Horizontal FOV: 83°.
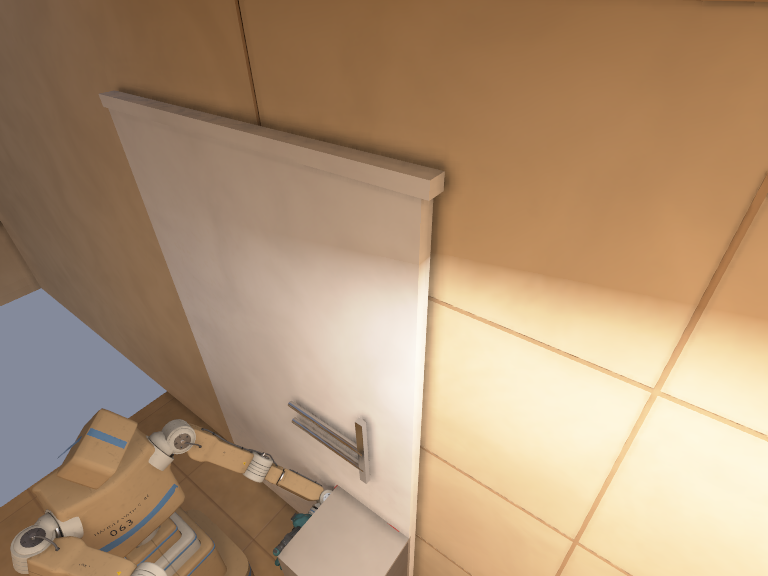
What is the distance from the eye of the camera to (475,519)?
1411mm

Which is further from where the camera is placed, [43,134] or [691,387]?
[43,134]

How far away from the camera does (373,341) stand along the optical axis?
115.7cm

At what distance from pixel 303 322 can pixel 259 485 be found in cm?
168.1

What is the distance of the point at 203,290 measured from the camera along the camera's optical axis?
5.504 ft

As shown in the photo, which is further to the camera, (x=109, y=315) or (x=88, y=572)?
(x=109, y=315)

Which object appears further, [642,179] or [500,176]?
[500,176]

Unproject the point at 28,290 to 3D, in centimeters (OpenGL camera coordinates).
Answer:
(-334.3, -2.4, -410.3)

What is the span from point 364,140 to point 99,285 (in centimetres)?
263.4

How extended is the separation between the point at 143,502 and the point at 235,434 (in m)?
0.889

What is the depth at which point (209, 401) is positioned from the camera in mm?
2605

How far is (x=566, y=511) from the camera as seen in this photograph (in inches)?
43.96

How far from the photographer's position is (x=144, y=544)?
1.671m

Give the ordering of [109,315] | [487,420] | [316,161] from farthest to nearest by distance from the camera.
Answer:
[109,315]
[487,420]
[316,161]

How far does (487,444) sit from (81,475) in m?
1.168

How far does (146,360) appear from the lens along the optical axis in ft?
10.024

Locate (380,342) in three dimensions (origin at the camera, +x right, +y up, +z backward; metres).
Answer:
(-0.009, -0.142, -1.140)

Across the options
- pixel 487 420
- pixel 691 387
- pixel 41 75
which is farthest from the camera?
pixel 41 75

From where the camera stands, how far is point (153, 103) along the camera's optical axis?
4.194 feet

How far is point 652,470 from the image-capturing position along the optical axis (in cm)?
88.9

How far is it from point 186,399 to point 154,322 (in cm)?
69.6

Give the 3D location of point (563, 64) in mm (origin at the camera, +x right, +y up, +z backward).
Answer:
(259, 322, -629)

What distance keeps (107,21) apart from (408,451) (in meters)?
1.557
